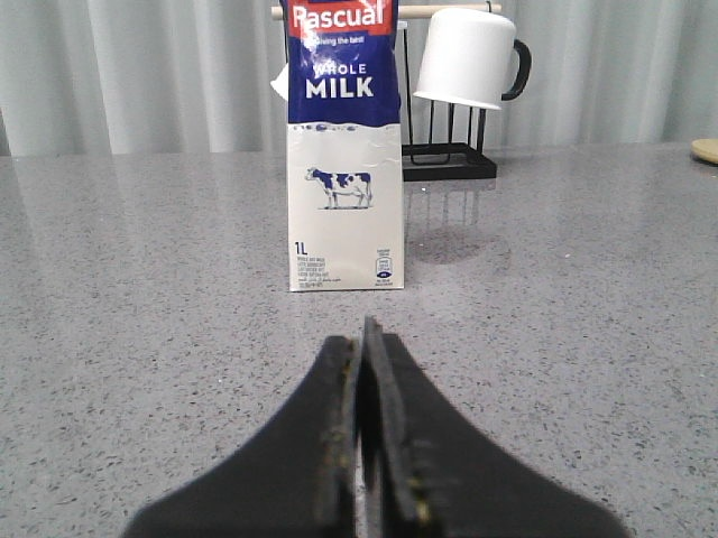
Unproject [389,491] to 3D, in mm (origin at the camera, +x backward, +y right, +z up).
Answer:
(-71, 4, -32)

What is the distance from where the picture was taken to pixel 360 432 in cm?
10.8

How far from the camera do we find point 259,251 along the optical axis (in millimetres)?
426

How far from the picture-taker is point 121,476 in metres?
0.214

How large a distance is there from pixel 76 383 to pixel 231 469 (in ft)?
0.794

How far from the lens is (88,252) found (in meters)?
0.428

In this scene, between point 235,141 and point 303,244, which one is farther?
point 235,141

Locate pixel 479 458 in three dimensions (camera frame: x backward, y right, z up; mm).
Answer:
(-70, 15, -27)

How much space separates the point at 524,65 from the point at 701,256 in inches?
11.38

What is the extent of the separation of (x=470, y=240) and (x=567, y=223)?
0.098m

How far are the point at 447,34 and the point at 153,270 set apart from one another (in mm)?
354

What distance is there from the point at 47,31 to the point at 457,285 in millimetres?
657

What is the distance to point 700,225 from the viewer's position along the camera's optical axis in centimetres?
46.4

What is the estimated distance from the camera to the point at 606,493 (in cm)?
20.4

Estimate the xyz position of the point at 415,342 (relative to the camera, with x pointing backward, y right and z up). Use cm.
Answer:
(-30.0, 3.0, -5.4)

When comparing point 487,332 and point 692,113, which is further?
point 692,113

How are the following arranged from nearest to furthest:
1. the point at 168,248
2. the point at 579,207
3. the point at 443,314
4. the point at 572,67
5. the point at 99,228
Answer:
the point at 443,314 → the point at 168,248 → the point at 99,228 → the point at 579,207 → the point at 572,67

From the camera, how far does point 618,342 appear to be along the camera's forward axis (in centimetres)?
29.9

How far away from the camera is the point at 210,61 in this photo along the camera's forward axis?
722mm

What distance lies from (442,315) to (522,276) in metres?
0.082

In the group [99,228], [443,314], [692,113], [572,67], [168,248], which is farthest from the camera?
[692,113]

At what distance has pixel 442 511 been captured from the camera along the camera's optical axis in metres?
0.059
